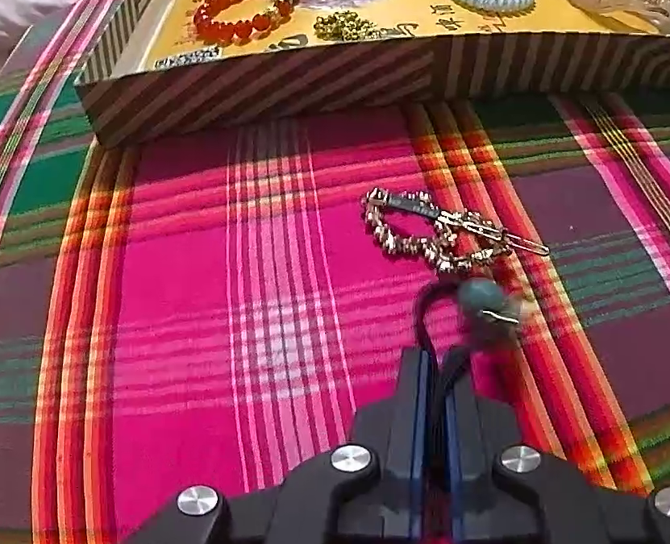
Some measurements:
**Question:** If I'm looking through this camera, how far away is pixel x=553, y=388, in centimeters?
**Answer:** ~12.3 centimeters

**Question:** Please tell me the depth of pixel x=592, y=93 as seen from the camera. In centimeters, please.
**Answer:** ~19.6 centimeters

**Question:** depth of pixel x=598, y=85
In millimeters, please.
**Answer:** ~191 millimeters

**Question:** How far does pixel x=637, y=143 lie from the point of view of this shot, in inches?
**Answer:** ~6.9 inches

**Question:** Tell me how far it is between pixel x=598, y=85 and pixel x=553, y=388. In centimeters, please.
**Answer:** ~14.9 centimeters

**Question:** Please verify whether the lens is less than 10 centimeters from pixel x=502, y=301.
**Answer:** no

